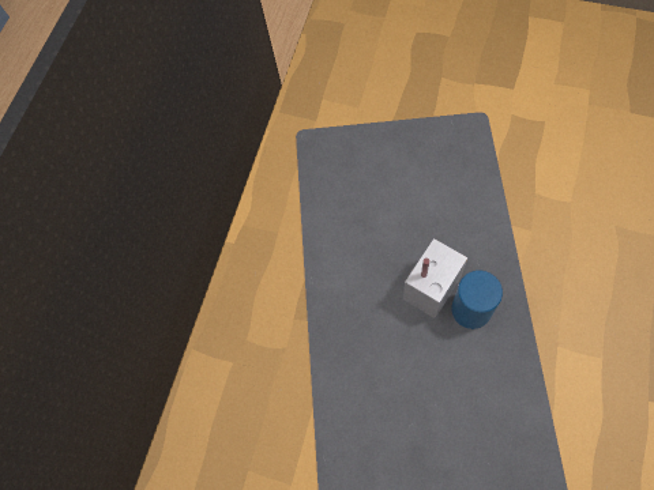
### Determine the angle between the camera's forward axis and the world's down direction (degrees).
roughly 23 deg

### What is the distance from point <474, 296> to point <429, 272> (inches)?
roughly 2.4 inches

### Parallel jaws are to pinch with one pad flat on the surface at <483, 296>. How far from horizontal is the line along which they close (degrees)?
roughly 90 deg

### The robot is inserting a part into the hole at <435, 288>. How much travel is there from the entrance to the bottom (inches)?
roughly 0.2 inches

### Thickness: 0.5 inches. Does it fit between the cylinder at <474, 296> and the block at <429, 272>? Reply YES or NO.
NO

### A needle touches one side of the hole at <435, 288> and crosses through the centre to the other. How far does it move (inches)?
roughly 0.6 inches

